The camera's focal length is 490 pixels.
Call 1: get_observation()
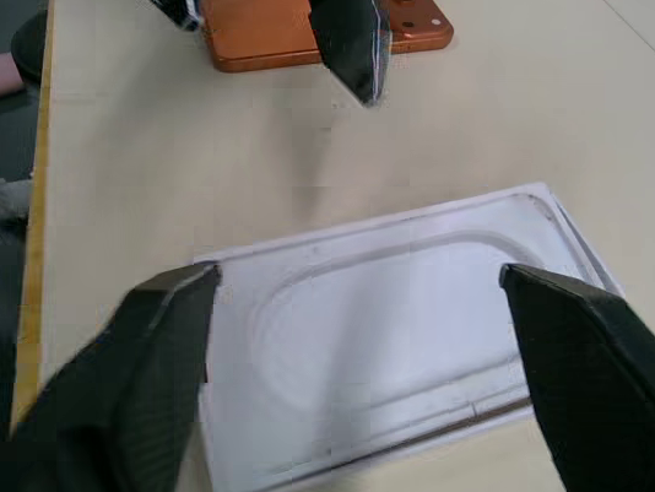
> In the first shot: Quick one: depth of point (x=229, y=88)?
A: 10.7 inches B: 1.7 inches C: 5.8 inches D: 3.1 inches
A
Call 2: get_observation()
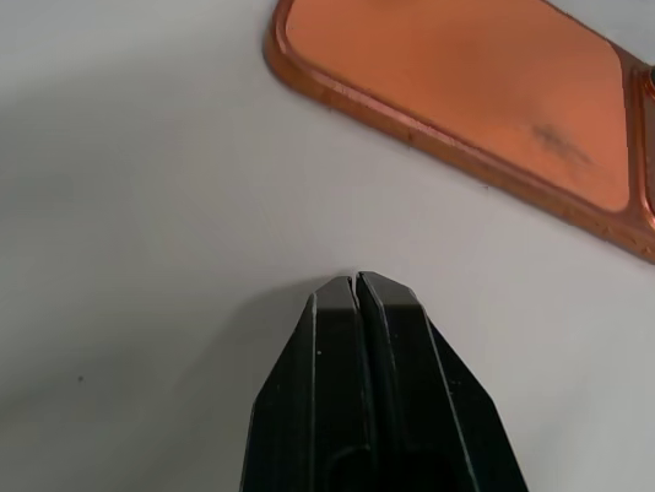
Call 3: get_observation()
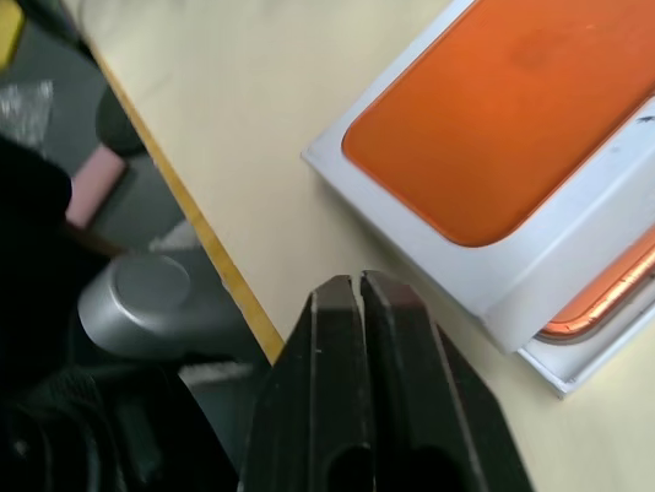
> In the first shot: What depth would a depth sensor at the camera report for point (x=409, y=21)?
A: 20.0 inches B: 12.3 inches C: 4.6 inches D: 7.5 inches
B
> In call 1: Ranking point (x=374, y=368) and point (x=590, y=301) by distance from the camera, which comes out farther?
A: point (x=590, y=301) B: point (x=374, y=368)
B
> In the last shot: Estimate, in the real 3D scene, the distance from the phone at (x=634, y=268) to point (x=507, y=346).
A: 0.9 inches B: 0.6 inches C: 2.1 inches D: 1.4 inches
D
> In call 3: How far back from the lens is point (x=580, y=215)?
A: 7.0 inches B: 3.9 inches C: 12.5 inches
B
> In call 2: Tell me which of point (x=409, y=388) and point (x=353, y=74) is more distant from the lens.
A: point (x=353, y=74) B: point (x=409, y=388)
A
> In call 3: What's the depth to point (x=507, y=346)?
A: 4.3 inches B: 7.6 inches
A
